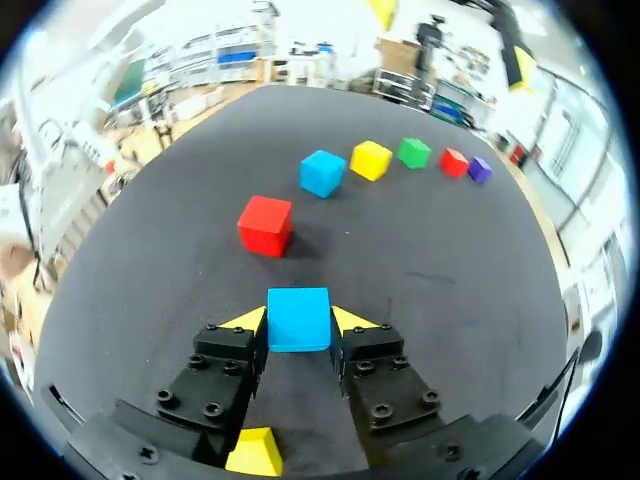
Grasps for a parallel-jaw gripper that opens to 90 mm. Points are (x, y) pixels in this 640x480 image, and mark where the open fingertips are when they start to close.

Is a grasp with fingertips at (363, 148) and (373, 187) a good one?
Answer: Yes

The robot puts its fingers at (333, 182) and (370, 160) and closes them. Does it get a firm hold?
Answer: No

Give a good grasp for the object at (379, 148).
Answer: [[344, 164], [392, 166]]

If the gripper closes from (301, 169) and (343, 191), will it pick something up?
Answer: Yes

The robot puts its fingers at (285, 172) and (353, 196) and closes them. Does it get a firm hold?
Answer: Yes

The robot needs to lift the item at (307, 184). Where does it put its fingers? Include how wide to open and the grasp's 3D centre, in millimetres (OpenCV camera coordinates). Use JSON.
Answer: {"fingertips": [[297, 170], [346, 191]], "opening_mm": 55, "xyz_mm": [15, -51, 203]}

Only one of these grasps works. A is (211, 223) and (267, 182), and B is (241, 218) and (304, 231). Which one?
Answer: B

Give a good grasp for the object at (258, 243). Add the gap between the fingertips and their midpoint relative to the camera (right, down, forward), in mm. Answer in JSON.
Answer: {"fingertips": [[236, 226], [301, 241]], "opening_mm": 53, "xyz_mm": [-29, 1, 161]}

